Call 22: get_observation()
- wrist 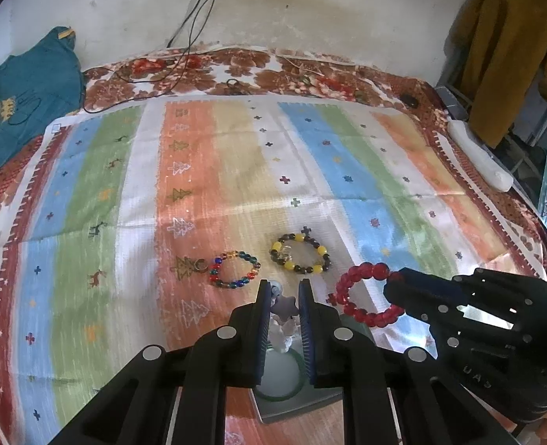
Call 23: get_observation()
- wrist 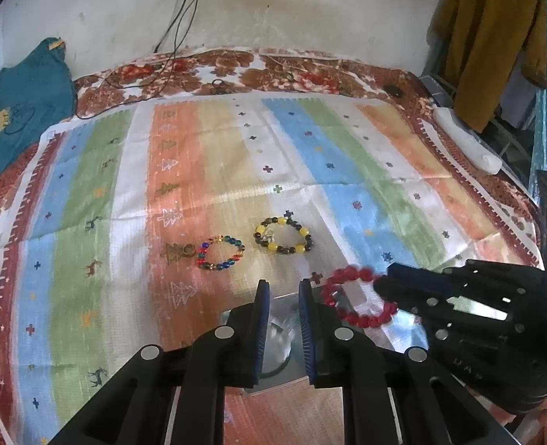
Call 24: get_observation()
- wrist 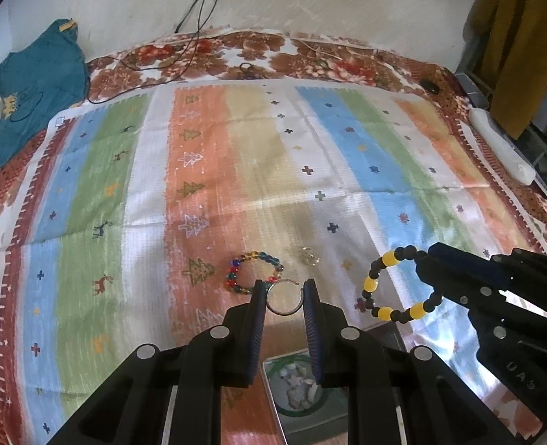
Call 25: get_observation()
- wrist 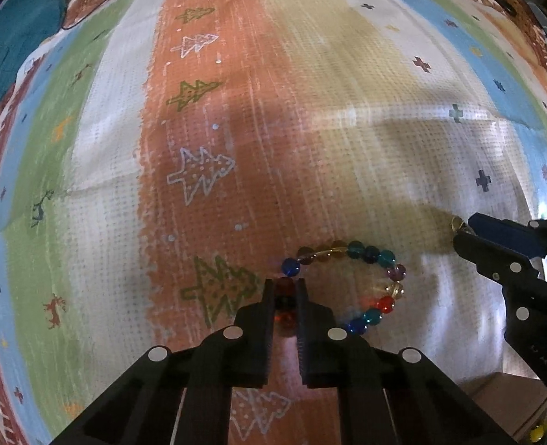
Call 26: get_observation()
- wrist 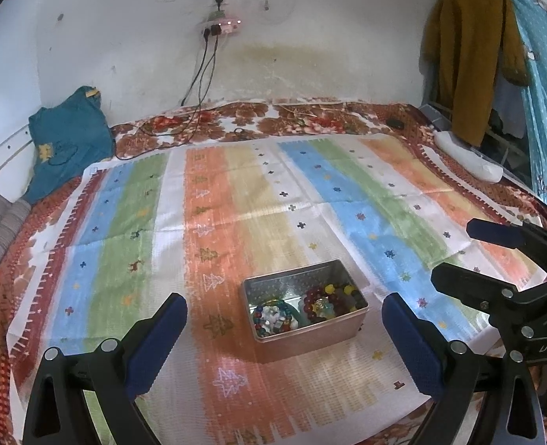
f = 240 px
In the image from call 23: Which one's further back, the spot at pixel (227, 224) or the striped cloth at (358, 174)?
That would be the striped cloth at (358, 174).
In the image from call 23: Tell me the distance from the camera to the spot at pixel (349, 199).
Maybe 0.444 meters.
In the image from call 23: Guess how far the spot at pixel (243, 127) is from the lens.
It's 0.545 meters away.
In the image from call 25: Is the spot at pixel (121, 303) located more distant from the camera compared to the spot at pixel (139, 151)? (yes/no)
No.
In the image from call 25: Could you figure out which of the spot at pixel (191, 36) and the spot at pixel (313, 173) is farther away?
I'd go with the spot at pixel (191, 36).
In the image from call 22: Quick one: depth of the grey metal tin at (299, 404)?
It's about 0.222 meters away.
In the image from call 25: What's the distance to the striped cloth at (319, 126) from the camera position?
Close to 0.137 meters.
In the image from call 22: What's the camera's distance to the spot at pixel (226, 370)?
I'd say 0.063 meters.
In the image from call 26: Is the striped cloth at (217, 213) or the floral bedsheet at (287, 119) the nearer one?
The striped cloth is closer to the camera.
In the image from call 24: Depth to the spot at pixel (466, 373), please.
Close to 0.219 meters.
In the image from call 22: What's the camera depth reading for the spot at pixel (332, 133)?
That's 0.588 meters.
